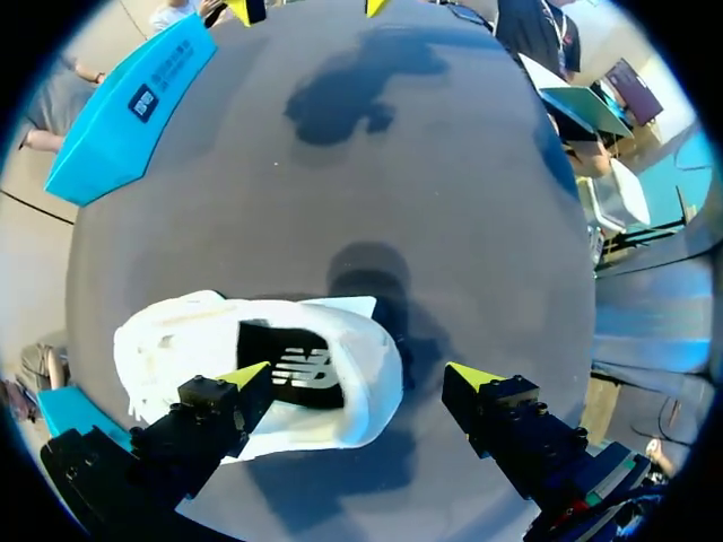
**Question:** what is distance of the spot at <338, 101> to the camera
(A) 0.392 m
(B) 0.231 m
**Answer:** B

**Question:** How far is the spot at <321, 99> to the spot at <273, 120>?
(A) 0.034 m
(B) 0.217 m
(C) 0.063 m
(D) 0.117 m
**Answer:** C

**Question:** Need the farther of the spot at <252, 242> and the spot at <245, 309> from the camera.
(A) the spot at <245, 309>
(B) the spot at <252, 242>
**Answer:** B

**Question:** What's the depth of the spot at <449, 331> in this frame?
(A) 0.030 m
(B) 0.056 m
(C) 0.196 m
(D) 0.105 m
**Answer:** C

**Question:** Please estimate how far the spot at <338, 101> lies from the spot at <245, 309>.
(A) 0.057 m
(B) 0.121 m
(C) 0.258 m
**Answer:** C

**Question:** depth of the spot at <412, 303>
(A) 0.200 m
(B) 0.141 m
**Answer:** A

